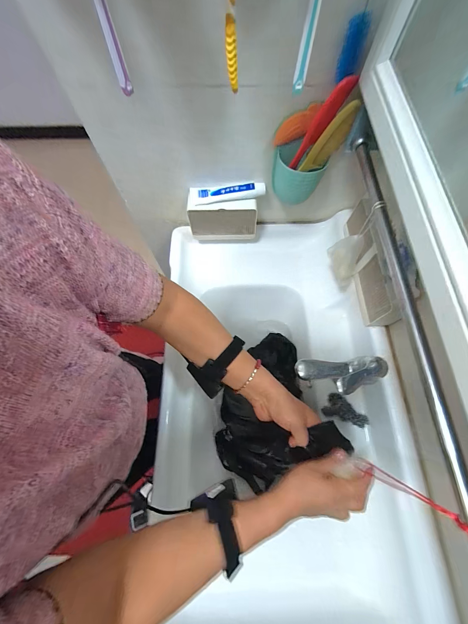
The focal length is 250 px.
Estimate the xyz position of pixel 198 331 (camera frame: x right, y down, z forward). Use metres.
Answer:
(-0.052, 0.028, 0.379)

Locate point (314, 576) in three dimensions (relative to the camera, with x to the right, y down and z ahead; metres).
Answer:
(0.141, 0.458, 0.446)

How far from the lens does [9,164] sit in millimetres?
182

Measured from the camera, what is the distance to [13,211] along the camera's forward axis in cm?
18.2

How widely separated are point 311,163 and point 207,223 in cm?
25.5

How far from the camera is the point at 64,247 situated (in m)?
0.21

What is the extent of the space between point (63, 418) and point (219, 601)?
0.46 metres

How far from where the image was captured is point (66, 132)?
46.3cm

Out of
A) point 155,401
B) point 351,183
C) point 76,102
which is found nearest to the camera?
point 76,102

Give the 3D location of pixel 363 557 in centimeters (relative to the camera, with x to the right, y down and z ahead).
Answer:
(22.5, 42.5, 44.4)

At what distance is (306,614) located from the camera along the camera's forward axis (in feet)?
1.36

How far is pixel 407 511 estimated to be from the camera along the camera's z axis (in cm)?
44.3

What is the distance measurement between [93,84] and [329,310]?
0.62 m

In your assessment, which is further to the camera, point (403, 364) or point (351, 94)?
point (403, 364)

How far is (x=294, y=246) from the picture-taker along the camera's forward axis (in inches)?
26.57

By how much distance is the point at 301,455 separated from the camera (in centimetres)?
38.0

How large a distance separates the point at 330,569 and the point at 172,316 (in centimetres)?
51.7

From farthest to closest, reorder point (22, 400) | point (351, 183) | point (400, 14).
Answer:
point (351, 183) → point (400, 14) → point (22, 400)

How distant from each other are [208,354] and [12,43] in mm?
517

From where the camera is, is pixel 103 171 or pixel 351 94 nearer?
pixel 351 94

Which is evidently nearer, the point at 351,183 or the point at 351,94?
the point at 351,94

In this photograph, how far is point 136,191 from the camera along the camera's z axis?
58.5cm

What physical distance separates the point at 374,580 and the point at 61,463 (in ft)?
1.75
